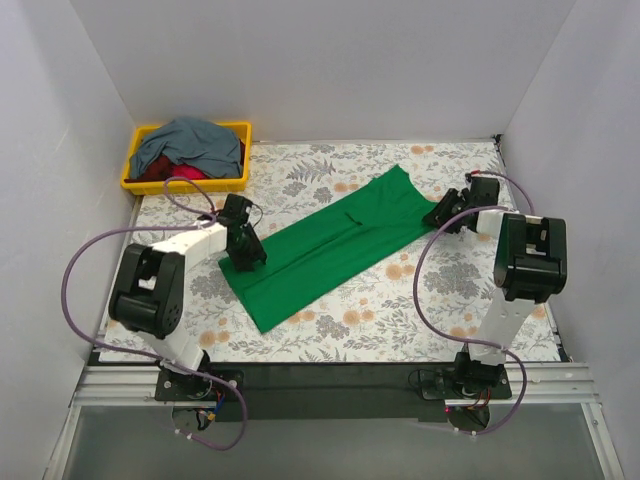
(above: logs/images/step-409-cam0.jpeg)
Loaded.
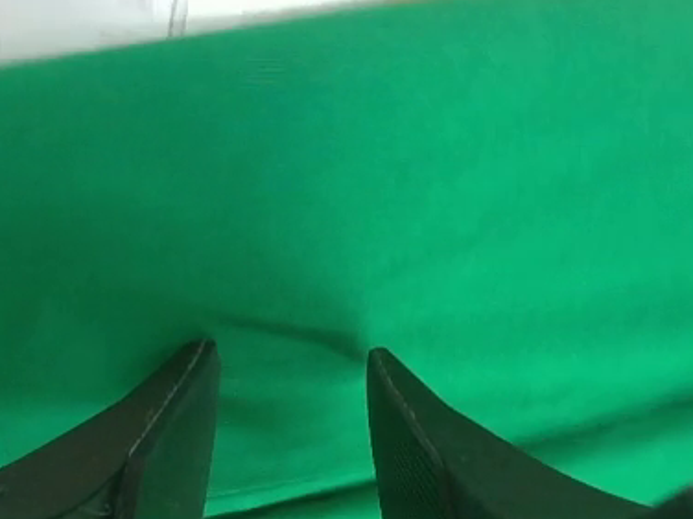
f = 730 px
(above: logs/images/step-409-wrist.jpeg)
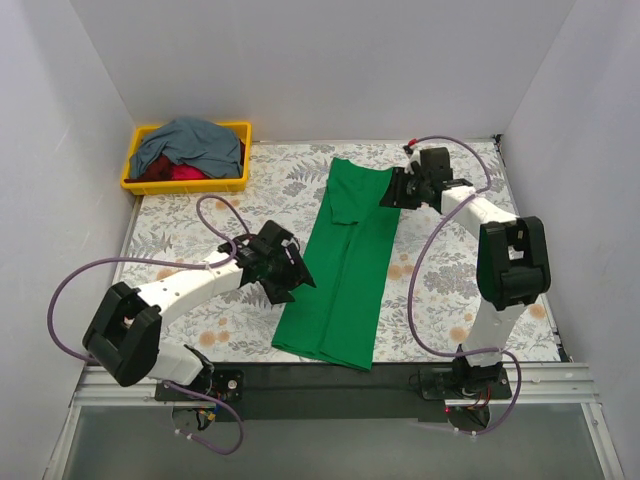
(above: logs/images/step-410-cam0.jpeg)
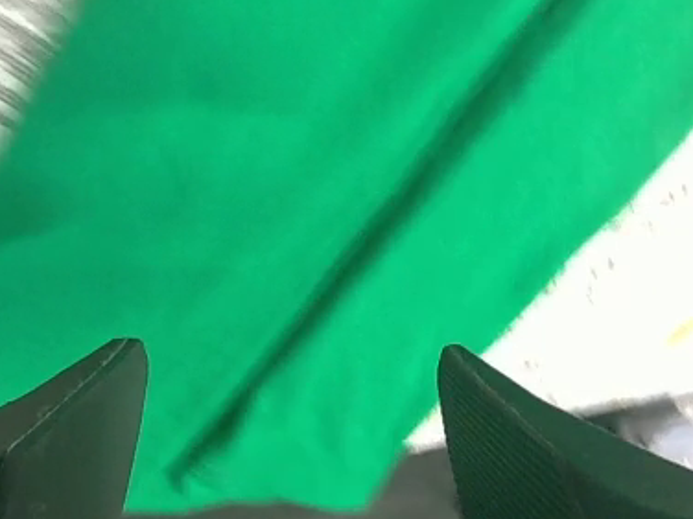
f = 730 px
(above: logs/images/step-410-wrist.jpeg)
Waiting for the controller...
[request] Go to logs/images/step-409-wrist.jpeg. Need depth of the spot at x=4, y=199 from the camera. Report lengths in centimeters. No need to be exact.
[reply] 12 centimeters.
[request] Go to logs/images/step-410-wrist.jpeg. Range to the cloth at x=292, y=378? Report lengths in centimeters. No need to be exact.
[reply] 26 centimeters.
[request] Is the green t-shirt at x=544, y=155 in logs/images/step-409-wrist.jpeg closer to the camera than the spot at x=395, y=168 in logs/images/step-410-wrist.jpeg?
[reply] Yes.
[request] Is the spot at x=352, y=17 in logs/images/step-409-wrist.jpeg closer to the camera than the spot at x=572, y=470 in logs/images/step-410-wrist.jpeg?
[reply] No.
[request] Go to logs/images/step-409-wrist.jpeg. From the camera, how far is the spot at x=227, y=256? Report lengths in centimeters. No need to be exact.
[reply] 14 centimeters.
